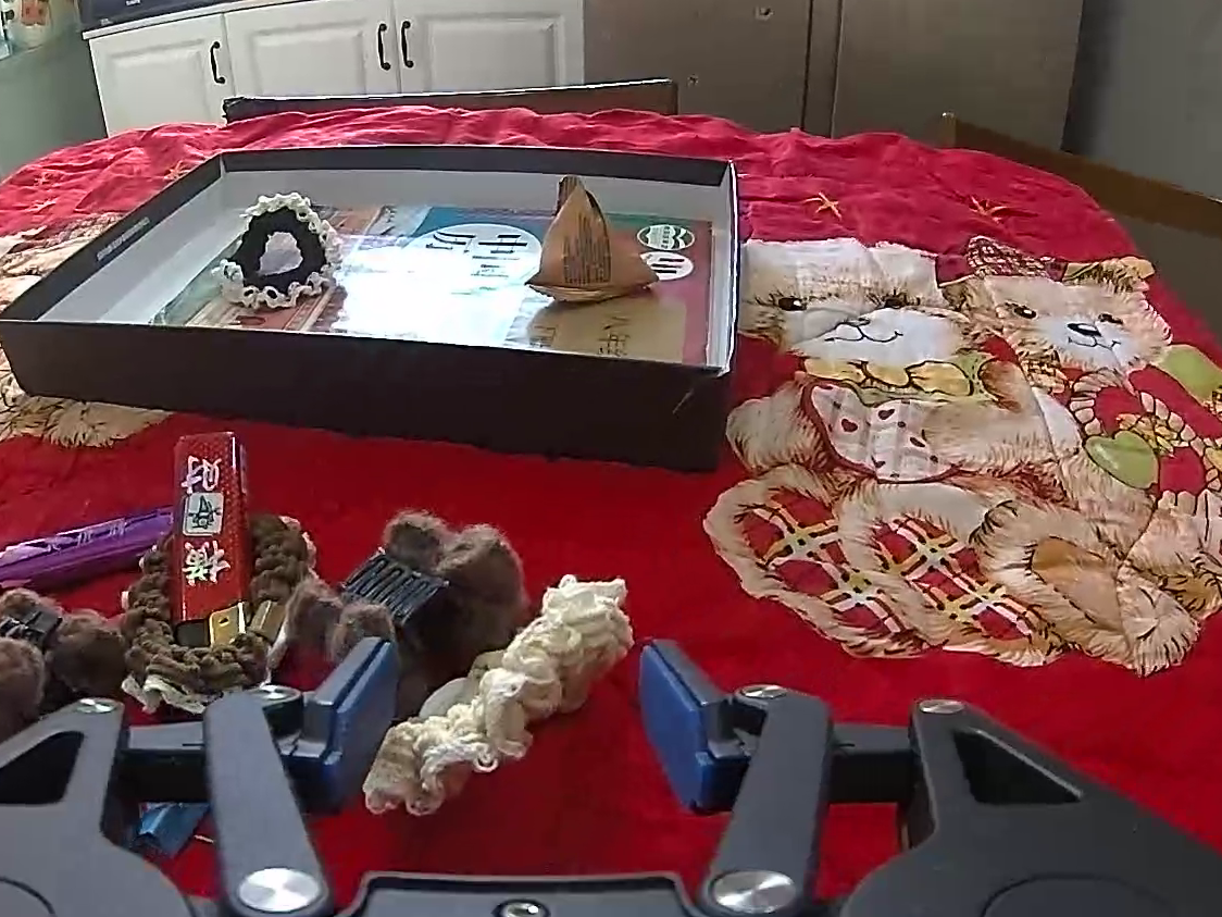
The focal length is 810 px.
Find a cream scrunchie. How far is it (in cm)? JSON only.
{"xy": [546, 674], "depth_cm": 14.5}
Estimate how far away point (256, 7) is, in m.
1.641
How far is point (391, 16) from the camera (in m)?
1.622
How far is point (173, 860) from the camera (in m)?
0.148
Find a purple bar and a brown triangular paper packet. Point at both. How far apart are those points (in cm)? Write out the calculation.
Purple bar: pixel (50, 561), depth ≈ 23.4 cm
Brown triangular paper packet: pixel (582, 267), depth ≈ 33.9 cm
Difference across the image ≈ 21.5 cm
Depth difference = 33.9 - 23.4 = 10.5 cm
Total distance = sqrt(difference across the image^2 + depth difference^2) = sqrt(21.5^2 + 10.5^2) = 23.9 cm
